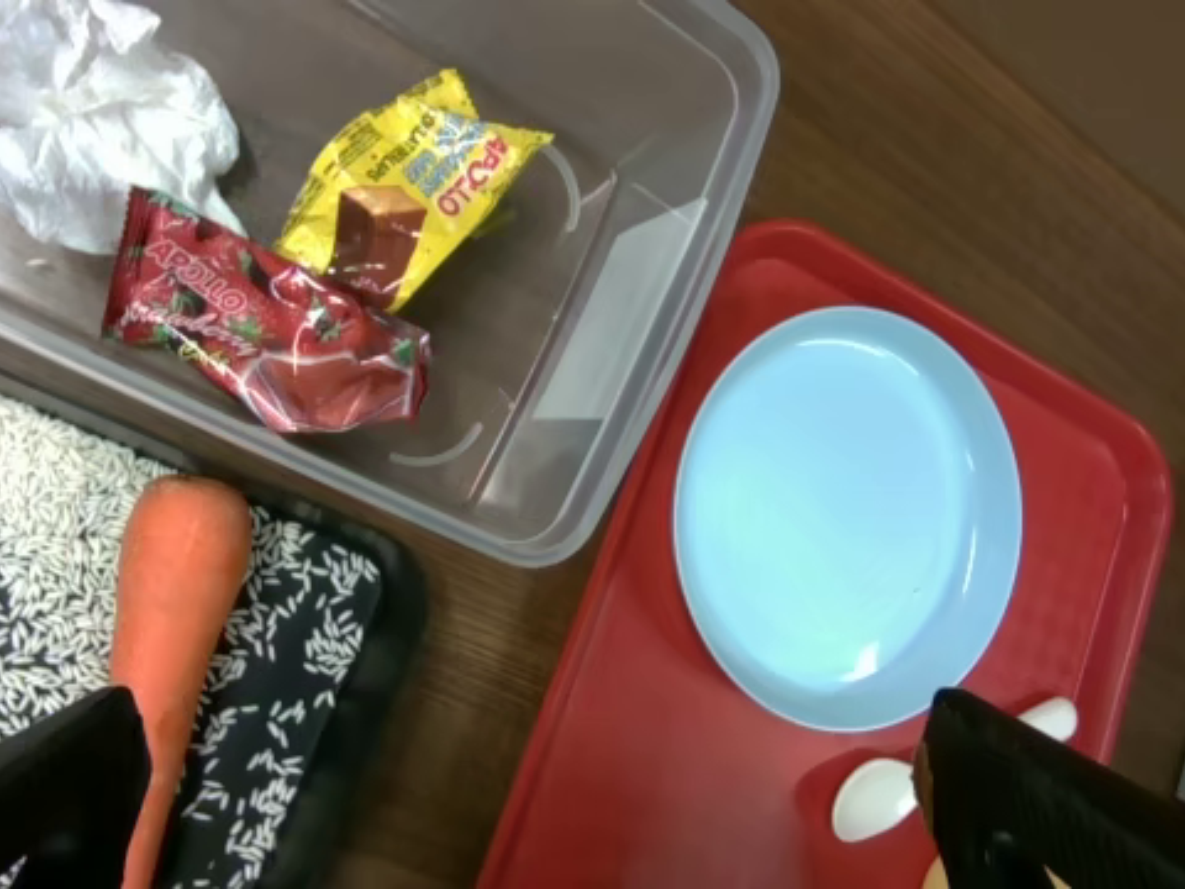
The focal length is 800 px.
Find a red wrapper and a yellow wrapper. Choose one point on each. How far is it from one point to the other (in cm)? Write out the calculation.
Red wrapper: pixel (322, 359), depth ≈ 26.1 cm
Yellow wrapper: pixel (415, 171), depth ≈ 27.6 cm
Gap across the image ≈ 7.2 cm
Depth gap = 27.6 - 26.1 = 1.5 cm
Total distance = √(gap across the image² + depth gap²) = √(7.2² + 1.5²) = 7.4 cm
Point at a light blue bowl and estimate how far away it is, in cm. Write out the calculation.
Pixel: (848, 485)
Edges: (848, 309), (848, 729)
Size in the image = 729 - 309 = 420 px
Physical size ≈ 18.9 cm
Distance = focal length · physical size / size in the image = 800 · 18.9 / 420 = 36.0 cm
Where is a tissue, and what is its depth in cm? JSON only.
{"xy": [102, 102], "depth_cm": 24.6}
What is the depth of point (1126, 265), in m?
0.438
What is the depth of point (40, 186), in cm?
23.3
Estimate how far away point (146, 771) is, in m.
0.097
